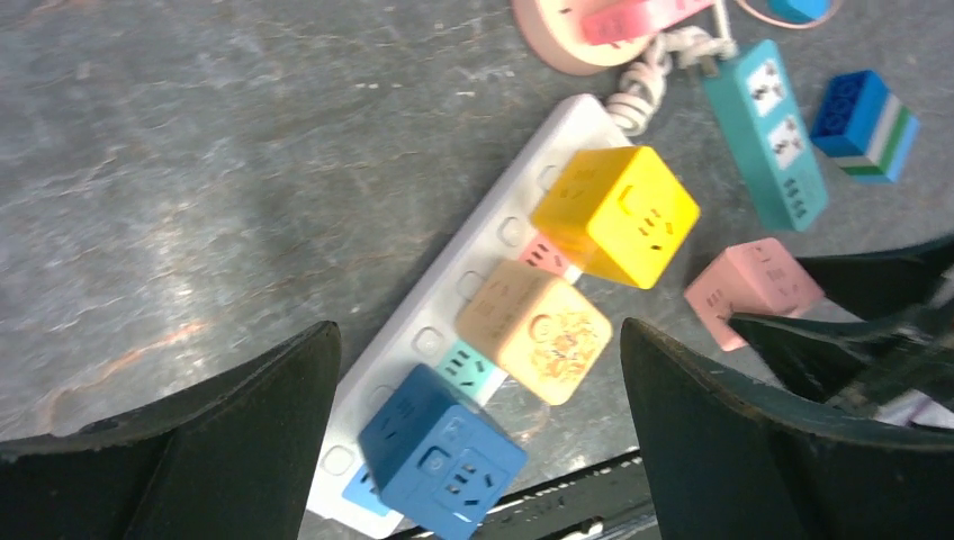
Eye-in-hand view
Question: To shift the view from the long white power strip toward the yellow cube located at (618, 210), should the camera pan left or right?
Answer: right

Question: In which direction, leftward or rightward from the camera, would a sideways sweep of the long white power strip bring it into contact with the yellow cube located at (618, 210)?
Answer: rightward

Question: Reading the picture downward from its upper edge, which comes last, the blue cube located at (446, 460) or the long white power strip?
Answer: the blue cube

